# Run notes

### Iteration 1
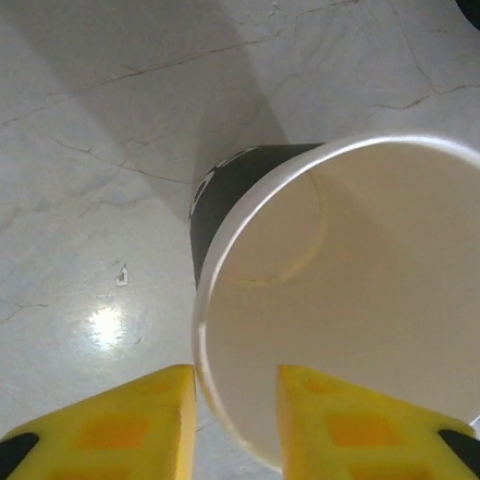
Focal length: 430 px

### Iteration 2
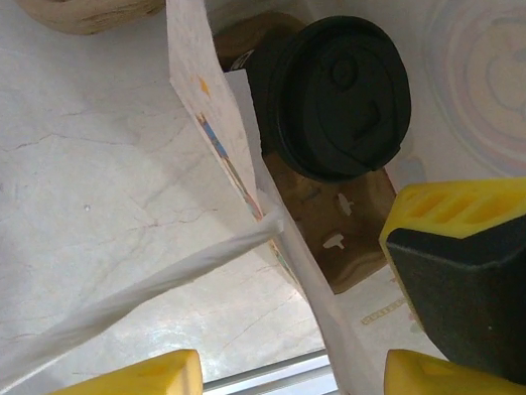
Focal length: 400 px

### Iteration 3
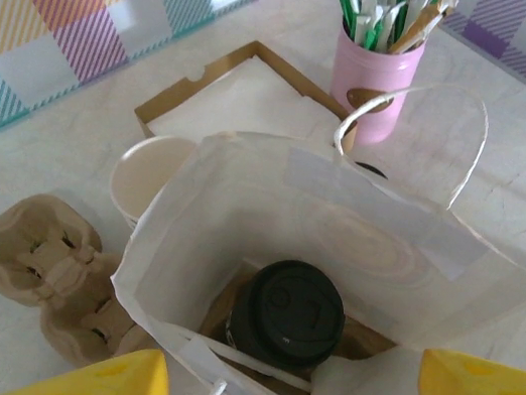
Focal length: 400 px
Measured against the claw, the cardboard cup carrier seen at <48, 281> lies left.
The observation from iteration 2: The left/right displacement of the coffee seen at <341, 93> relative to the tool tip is 0.026 metres to the right.
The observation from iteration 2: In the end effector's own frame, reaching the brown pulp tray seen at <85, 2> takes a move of 0.120 metres to the left, 0.087 metres up and 0.195 metres forward.
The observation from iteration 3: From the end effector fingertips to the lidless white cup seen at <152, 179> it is 0.300 metres.
